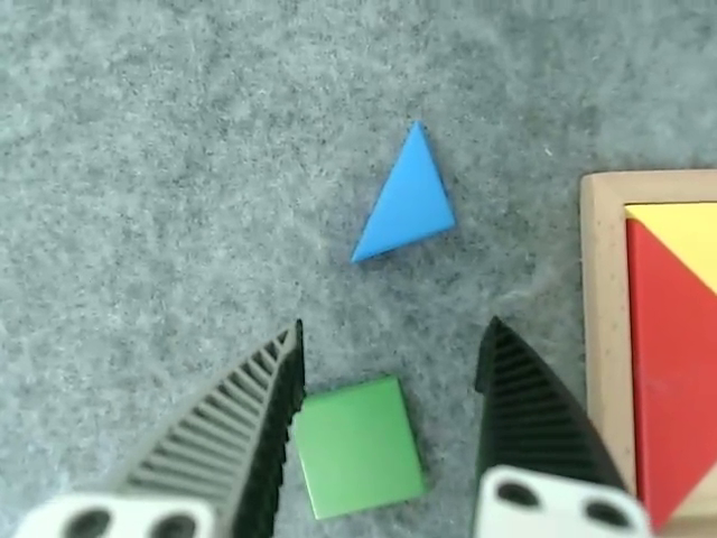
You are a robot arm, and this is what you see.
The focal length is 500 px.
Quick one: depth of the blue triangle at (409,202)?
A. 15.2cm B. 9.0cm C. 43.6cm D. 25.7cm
A.
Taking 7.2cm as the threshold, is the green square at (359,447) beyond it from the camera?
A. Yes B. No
A.
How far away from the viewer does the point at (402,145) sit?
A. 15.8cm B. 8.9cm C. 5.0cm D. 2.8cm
A.
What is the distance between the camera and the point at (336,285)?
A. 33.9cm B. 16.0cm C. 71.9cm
B.
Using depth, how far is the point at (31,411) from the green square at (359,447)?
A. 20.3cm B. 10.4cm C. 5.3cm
B.
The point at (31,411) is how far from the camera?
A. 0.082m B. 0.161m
B.
